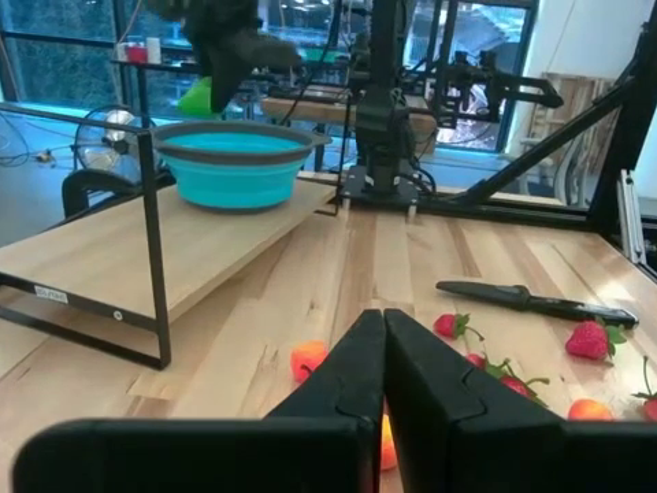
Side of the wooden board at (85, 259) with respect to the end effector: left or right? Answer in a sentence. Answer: I'm going with left.
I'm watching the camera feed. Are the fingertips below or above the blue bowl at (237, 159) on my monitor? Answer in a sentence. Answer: In the shot, the fingertips are below the blue bowl at (237, 159).
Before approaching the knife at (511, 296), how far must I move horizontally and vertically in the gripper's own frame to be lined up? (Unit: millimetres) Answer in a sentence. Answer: The in-plane displacement from the gripper axis to the knife at (511, 296) amounts to 165 millimeters to the right and 153 millimeters down.
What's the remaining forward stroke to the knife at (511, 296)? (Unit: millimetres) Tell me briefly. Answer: Approximately 338 millimeters.
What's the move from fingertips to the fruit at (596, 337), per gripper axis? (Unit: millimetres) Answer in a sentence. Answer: 213 millimeters to the right, 154 millimeters down and 254 millimeters forward to get there.
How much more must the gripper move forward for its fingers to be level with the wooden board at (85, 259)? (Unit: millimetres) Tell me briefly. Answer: The wooden board at (85, 259): 279 millimeters.
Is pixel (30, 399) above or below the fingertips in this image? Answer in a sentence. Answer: In the image, pixel (30, 399) is below the fingertips.
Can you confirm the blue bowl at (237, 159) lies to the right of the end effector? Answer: no
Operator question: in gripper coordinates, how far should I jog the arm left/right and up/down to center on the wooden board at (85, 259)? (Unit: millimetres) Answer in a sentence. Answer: The alignment correction needed for the wooden board at (85, 259) in gripper coordinates is 251 millimeters to the left and 89 millimeters down.
